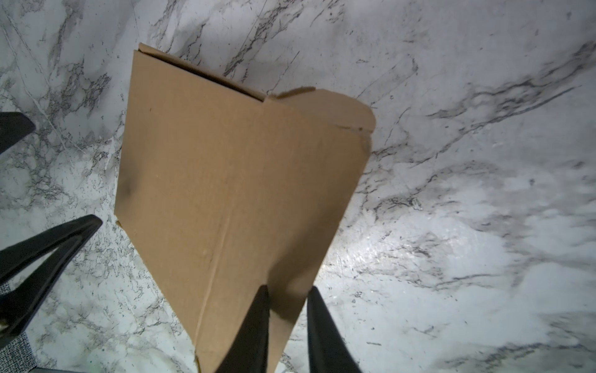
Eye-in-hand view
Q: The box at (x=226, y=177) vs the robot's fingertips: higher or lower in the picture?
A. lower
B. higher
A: B
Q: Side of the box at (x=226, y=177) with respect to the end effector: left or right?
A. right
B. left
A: B
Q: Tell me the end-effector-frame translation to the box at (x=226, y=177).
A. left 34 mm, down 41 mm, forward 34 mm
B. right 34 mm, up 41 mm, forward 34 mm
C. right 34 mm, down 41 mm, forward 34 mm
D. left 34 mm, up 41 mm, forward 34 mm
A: D
